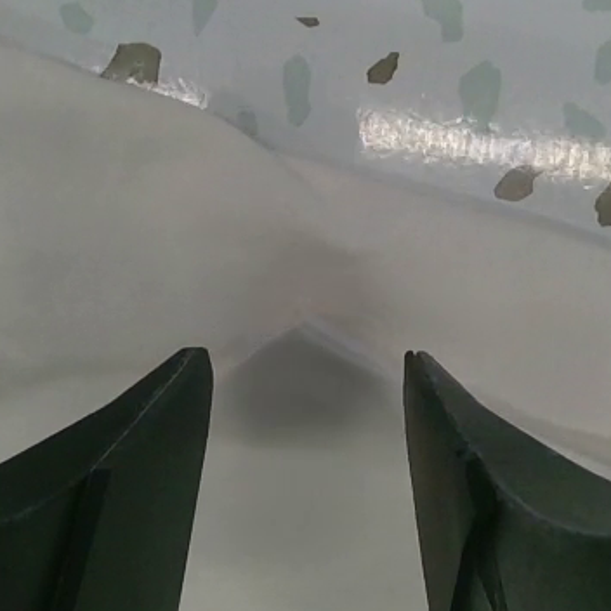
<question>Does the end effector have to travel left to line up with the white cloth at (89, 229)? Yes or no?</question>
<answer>yes</answer>
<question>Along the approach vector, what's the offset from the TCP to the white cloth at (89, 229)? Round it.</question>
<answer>approximately 0.04 meters</answer>
